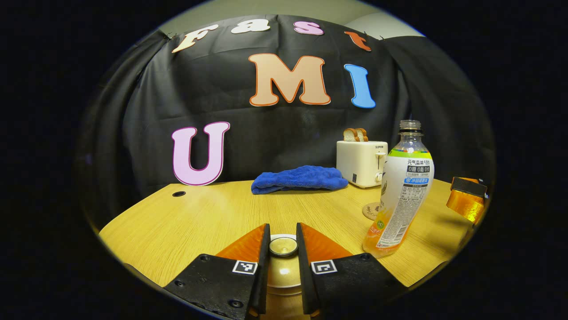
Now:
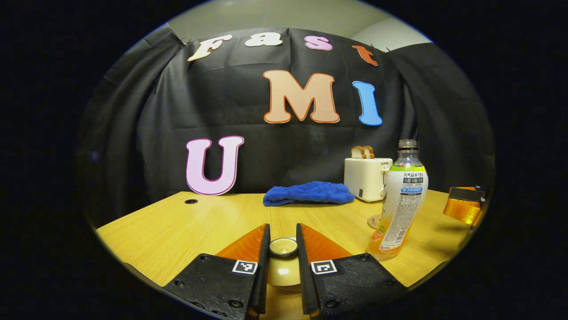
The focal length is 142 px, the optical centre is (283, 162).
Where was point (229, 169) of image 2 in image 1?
[216, 157]
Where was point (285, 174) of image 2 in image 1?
[274, 160]
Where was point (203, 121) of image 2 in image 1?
[187, 109]
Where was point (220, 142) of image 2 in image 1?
[205, 129]
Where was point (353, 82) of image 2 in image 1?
[344, 65]
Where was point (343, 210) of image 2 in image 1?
[336, 197]
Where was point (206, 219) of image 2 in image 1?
[193, 212]
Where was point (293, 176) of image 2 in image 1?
[283, 161]
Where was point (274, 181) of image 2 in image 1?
[262, 166]
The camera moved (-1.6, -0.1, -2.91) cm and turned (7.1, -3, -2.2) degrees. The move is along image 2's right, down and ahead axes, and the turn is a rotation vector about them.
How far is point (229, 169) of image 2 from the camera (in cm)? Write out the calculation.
Match in image 1: (216, 157)
Lens distortion: small
With the camera's turn undone = (216, 157) rotated by (-7.1, 3, 2.2) degrees = (225, 172)
Shift in x = 225 − 229 = -4 px, too small to triangulate
Depth by eye ≈ 58.8 cm
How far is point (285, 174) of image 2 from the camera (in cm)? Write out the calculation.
Match in image 1: (274, 160)
Lens distortion: small
With the camera's turn undone = (274, 160) rotated by (-7.1, 3, 2.2) degrees = (281, 177)
Shift in x = 281 − 285 = -4 px, too small to triangulate
Depth by eye ≈ 64.0 cm
